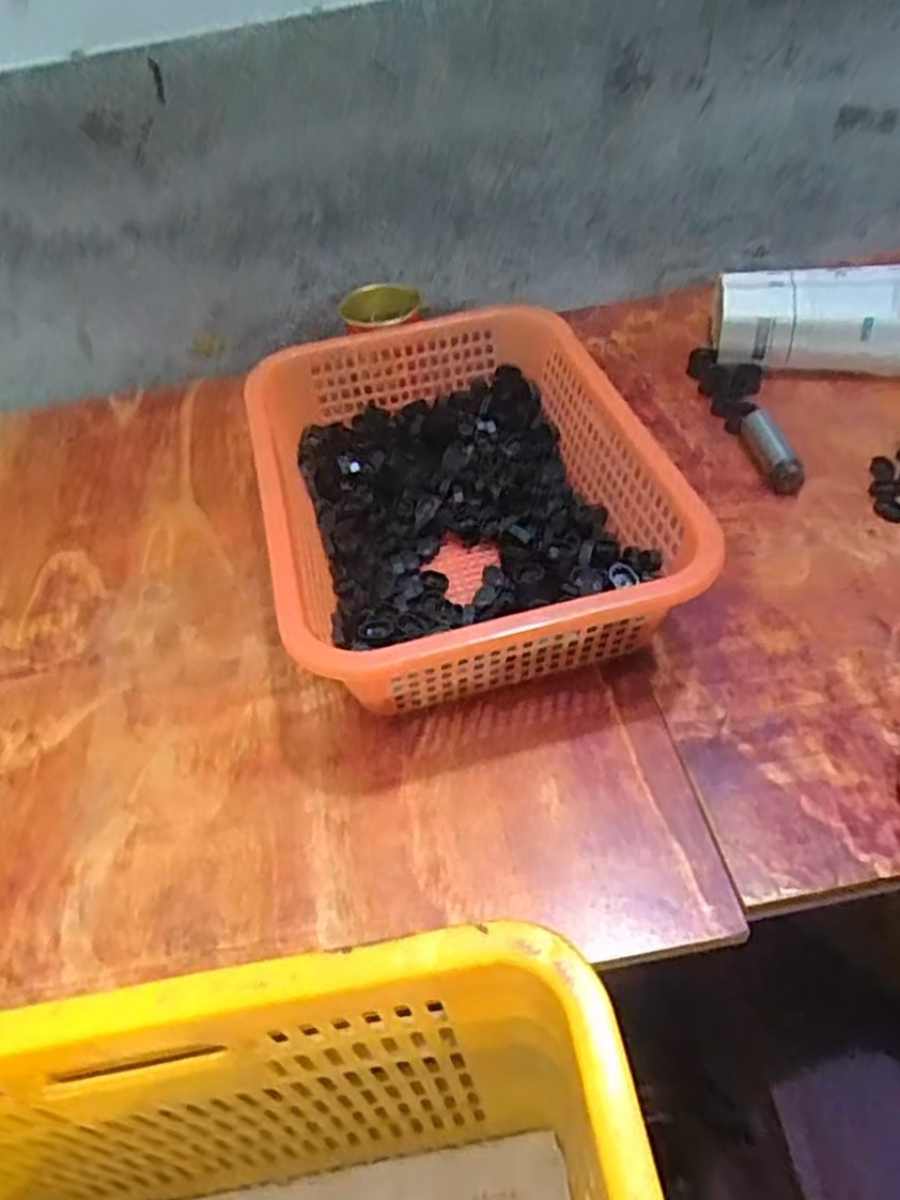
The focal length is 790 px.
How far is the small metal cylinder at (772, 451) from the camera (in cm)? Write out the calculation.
Endpoints: (745, 415), (797, 493)
Real size ~ 7.3 cm
Size in the image = sqrt((797 - 745)**2 + (493 - 415)**2) = 94 px
Depth = focal length * real size / size in the image = 790 * 7.3 / 94 = 61.4 cm
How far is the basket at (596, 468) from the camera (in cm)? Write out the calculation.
Endpoints: (276, 625), (721, 528)
Real size ~ 31.9 cm
Size in the image = sqrt((721 - 276)**2 + (625 - 528)**2) = 455 px
Depth = focal length * real size / size in the image = 790 * 31.9 / 455 = 55.4 cm
